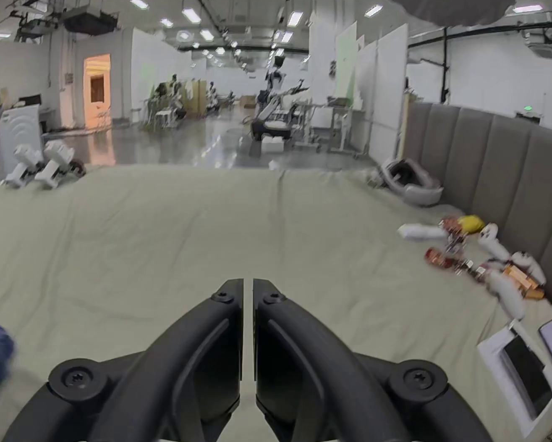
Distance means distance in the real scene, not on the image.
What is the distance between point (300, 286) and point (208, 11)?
8.125 metres

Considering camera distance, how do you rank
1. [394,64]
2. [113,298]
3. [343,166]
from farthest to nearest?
[343,166], [394,64], [113,298]

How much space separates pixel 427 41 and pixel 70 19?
11144mm

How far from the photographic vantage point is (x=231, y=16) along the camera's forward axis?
5441 millimetres

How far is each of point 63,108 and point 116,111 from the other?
1747 mm

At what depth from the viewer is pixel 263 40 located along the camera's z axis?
5915 millimetres

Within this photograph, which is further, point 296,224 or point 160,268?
point 296,224

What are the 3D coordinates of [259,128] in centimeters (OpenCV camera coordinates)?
(-26.9, -157.0, 384.9)

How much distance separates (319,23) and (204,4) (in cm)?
362.3

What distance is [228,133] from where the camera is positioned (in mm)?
4615

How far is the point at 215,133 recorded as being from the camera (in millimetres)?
4587

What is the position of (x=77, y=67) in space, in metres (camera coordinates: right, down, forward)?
(-5.898, -4.427, 4.363)

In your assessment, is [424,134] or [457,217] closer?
[457,217]

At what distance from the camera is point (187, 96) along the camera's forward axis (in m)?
5.913

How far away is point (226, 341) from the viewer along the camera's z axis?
76 millimetres

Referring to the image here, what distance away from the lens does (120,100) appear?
521.7cm

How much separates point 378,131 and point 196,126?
166.40 inches

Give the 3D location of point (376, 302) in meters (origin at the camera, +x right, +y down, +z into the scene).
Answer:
(0.170, 0.141, 0.375)

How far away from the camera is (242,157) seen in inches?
124.48

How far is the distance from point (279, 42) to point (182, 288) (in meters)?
7.789

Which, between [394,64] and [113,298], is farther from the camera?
[394,64]

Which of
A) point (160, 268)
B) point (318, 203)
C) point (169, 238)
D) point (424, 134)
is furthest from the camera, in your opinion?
point (424, 134)

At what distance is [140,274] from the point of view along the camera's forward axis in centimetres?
37.0
